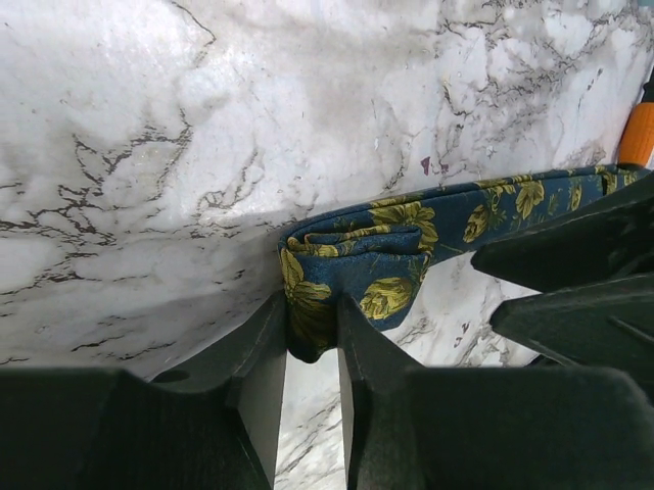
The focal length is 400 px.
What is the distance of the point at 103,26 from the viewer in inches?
3.79

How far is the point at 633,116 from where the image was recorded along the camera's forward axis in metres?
0.396

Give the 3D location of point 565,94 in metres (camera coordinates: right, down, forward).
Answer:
(0.169, -0.112, 0.285)

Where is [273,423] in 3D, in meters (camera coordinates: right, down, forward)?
(-0.017, 0.051, 0.117)

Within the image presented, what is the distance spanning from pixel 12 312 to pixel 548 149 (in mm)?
320

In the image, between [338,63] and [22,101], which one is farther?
[338,63]

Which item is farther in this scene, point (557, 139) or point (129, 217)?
point (557, 139)

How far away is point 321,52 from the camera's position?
0.458 feet

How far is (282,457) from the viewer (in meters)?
0.189

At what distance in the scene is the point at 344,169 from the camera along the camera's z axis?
163 millimetres

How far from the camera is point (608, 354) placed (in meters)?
0.142

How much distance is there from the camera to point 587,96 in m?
0.312

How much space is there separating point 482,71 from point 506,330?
0.461 ft

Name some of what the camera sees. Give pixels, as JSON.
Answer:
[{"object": "stretched tie", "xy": [399, 219]}]

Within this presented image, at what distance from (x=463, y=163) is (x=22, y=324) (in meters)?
0.204

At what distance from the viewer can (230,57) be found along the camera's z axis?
0.391 ft

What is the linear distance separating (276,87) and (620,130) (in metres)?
0.409

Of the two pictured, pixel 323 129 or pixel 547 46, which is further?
pixel 547 46
